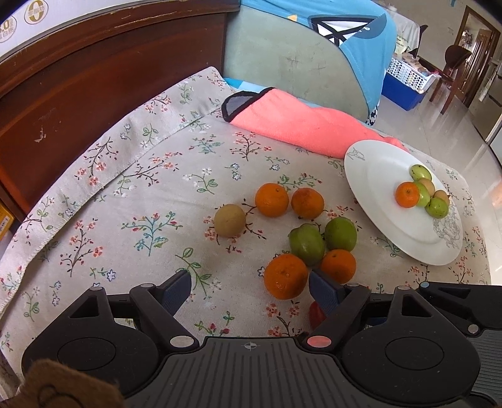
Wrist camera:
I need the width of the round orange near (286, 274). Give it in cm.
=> around 3.2cm
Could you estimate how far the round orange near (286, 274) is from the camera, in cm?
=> around 16.3cm
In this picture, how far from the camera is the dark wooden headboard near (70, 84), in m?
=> around 0.158m
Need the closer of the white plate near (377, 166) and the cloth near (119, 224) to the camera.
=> the cloth
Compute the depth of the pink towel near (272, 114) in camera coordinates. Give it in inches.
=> around 11.5in
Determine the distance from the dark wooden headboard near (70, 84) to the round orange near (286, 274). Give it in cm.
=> around 27.6cm
